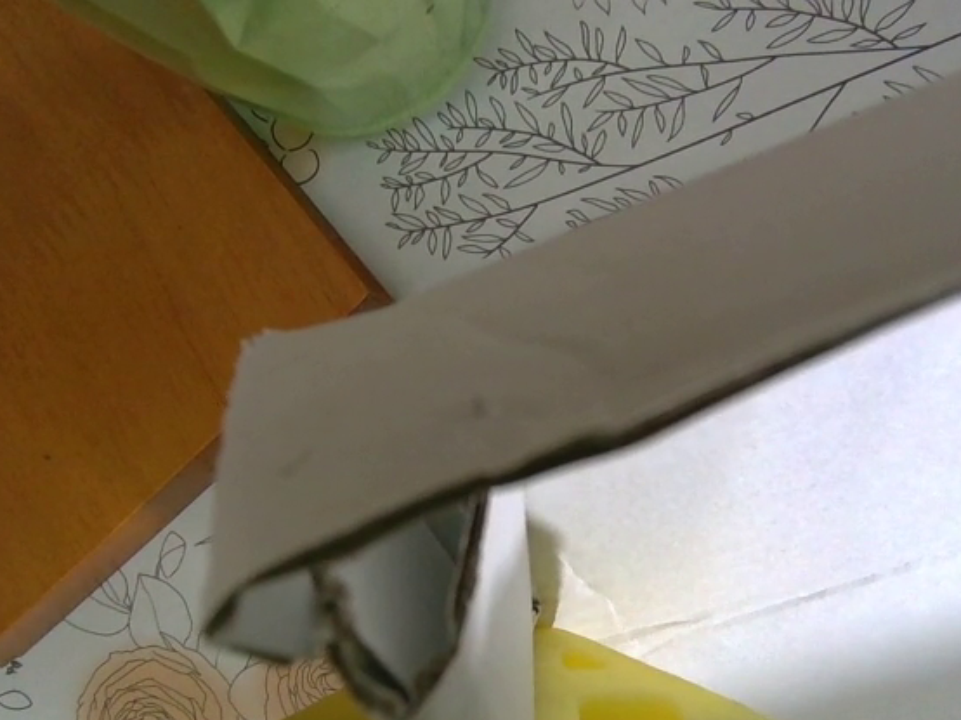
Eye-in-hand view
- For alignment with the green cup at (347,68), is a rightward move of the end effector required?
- No.
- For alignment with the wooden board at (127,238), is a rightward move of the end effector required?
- No.
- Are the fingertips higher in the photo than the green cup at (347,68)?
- No.
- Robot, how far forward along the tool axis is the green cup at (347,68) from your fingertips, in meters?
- 0.050 meters.
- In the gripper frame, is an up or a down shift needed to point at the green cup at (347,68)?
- Up.
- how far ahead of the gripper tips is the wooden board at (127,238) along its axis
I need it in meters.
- 0.062 meters.
